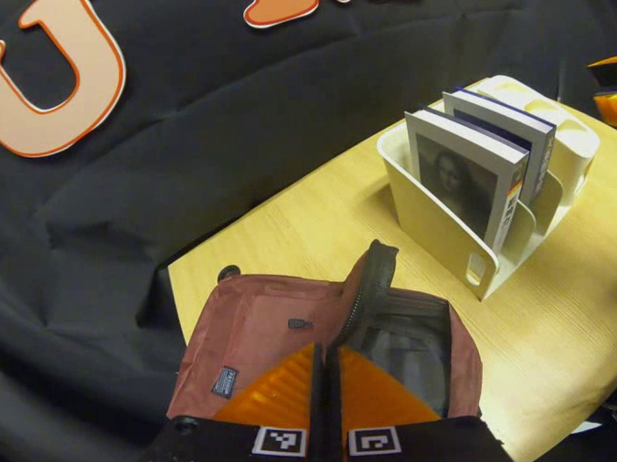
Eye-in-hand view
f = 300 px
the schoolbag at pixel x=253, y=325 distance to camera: 38 centimetres
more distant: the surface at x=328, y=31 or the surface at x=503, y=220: the surface at x=328, y=31
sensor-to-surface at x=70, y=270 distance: 46 centimetres
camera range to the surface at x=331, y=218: 58 centimetres
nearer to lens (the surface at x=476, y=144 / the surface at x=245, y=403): the surface at x=245, y=403
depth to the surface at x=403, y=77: 53 centimetres
